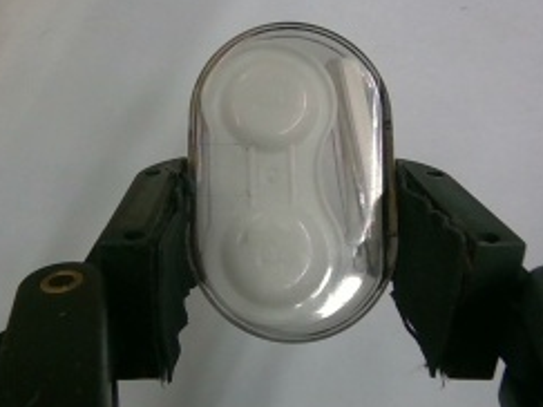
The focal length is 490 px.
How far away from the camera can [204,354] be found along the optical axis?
178 mm

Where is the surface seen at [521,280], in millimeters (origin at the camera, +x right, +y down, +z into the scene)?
(37, 11, 74)

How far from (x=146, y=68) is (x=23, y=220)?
3.25 inches

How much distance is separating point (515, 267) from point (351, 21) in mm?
172

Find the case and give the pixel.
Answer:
[291,180]

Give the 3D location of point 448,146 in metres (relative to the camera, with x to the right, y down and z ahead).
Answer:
(0.072, -0.024, 0.203)

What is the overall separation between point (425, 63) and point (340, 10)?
45 mm

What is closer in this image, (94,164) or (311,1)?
(94,164)

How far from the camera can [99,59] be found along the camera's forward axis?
0.21 metres

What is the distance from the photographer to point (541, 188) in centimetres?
19.9

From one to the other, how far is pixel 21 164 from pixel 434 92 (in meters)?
0.18

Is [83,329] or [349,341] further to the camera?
[349,341]

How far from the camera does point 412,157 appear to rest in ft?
0.66

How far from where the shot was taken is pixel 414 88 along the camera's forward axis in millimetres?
210

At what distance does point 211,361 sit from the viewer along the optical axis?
178 mm

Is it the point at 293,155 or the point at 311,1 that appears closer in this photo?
the point at 293,155

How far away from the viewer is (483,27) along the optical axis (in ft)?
0.72

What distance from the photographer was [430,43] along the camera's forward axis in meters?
0.22
